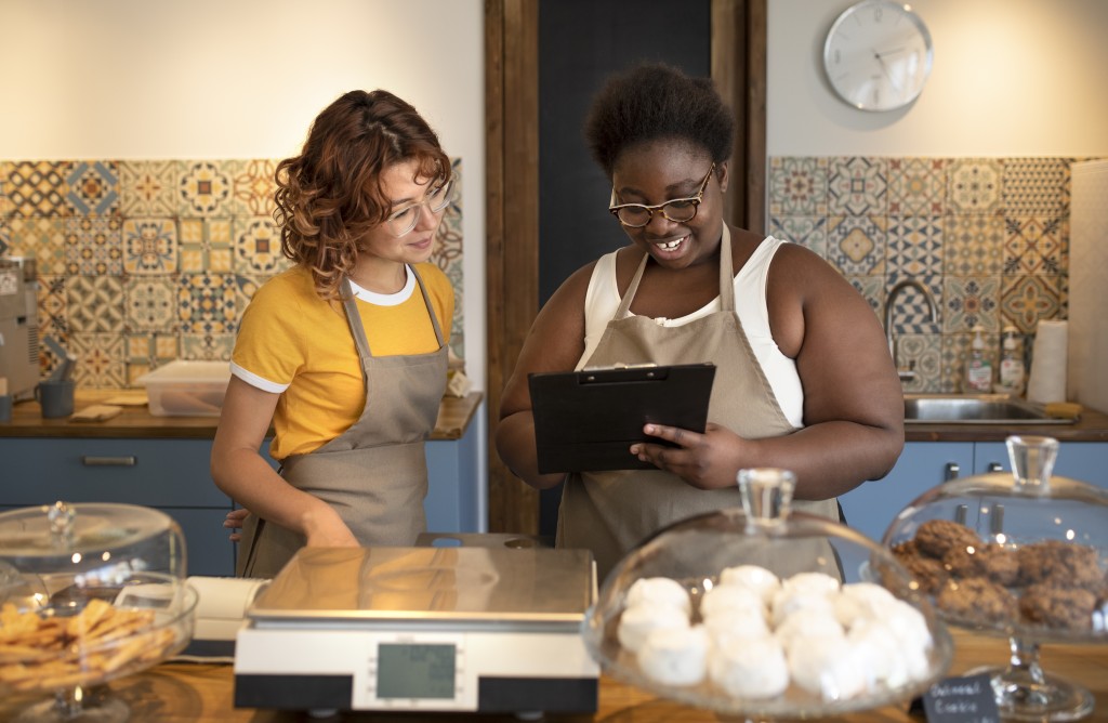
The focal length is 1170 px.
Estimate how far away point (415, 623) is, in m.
1.23
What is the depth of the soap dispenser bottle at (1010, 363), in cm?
387.9
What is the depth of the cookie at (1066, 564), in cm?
132.4
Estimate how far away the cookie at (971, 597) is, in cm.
130.7
